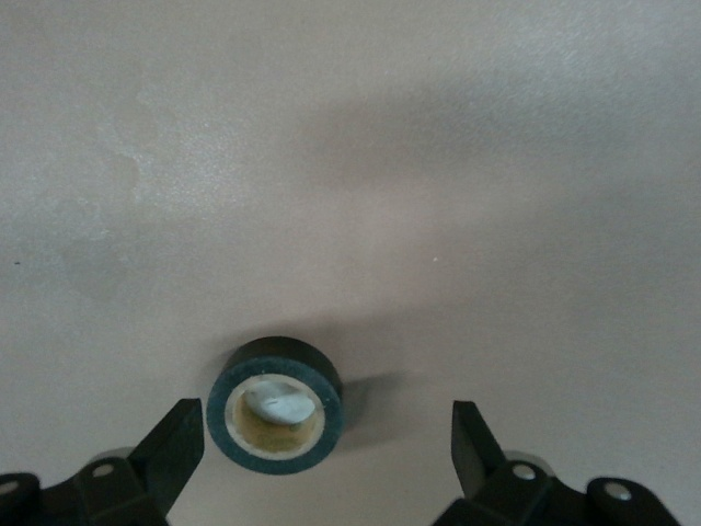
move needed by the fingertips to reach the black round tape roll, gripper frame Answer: left by 2.4cm, then up by 0.1cm, then forward by 1.8cm
